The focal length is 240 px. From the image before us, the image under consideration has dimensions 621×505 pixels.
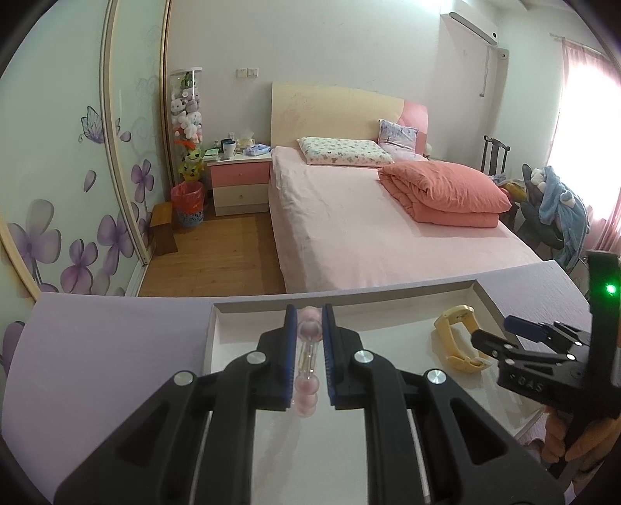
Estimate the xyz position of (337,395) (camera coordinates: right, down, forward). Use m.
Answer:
(0.009, 0.043, 0.064)

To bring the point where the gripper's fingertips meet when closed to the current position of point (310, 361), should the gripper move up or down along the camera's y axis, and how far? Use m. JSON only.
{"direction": "down", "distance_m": 0.023}

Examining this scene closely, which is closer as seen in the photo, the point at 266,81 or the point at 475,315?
the point at 475,315

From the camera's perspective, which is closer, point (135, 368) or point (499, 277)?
point (135, 368)

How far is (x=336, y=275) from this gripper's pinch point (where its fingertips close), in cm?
63.0

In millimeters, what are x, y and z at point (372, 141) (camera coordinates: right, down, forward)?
(539, -960, 1844)

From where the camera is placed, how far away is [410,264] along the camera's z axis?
0.826 meters

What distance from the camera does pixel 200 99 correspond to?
1.446 m

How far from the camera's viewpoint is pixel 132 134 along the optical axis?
988 millimetres

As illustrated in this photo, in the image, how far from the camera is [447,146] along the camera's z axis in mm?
2151

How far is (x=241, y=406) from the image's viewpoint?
0.170 feet

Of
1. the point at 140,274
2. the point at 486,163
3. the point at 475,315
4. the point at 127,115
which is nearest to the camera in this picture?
the point at 475,315

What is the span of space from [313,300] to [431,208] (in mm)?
1015

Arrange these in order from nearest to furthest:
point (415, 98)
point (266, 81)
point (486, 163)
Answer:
point (266, 81) < point (415, 98) < point (486, 163)

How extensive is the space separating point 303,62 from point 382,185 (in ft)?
3.993

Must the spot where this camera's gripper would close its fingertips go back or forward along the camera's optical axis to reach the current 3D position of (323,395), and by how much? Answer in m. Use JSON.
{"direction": "forward", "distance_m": 0.049}

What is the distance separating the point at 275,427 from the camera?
153mm

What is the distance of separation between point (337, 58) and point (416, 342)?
210.7 centimetres

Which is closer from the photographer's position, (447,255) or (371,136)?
(447,255)

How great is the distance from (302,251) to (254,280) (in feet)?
1.725

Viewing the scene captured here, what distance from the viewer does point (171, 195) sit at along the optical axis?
4.863ft

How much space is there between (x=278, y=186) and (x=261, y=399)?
1389mm

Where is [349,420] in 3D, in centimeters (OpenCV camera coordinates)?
(3.4, 13.9, 16.2)

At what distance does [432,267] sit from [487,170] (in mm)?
2134

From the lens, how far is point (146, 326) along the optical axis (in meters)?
0.210

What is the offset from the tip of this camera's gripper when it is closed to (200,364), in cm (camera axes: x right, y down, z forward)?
(-10.2, 6.9, 6.1)

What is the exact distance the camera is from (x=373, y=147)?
1736 mm
